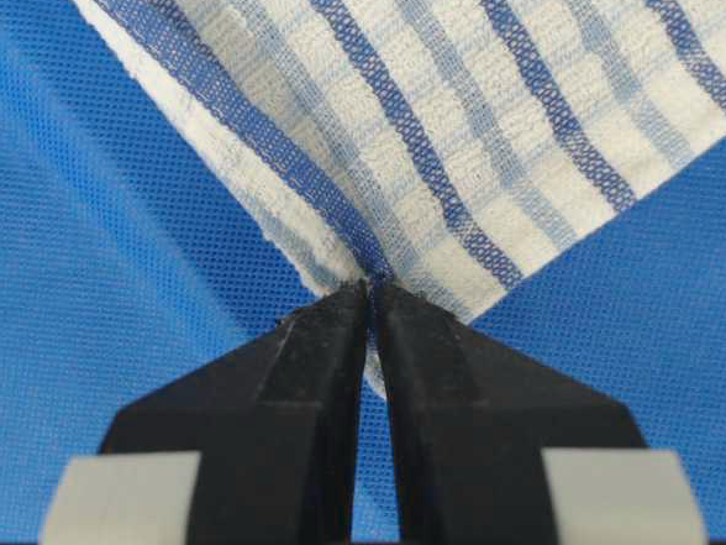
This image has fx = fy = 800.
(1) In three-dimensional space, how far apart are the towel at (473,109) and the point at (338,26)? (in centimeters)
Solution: Looks like 3.4 cm.
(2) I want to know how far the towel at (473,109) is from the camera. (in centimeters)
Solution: The depth is 17.5 cm.
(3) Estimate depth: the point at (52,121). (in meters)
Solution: It's about 0.176 m away.
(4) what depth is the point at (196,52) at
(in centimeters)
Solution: I'd estimate 17.4 cm.
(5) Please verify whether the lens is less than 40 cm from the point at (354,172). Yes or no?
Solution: yes
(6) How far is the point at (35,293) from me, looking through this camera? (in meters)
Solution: It's roughly 0.184 m from the lens.
